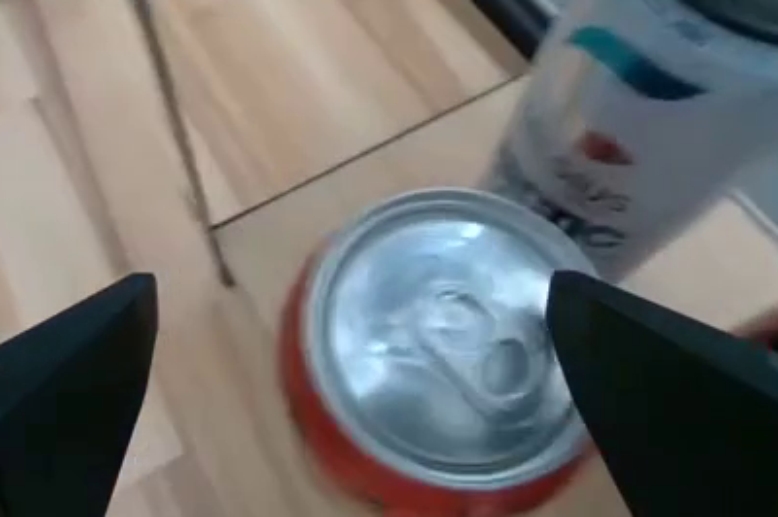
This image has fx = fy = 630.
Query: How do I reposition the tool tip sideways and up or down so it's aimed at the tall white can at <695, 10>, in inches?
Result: Right: 2.3 inches and up: 1.8 inches.
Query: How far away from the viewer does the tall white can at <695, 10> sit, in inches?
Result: 4.2 inches.
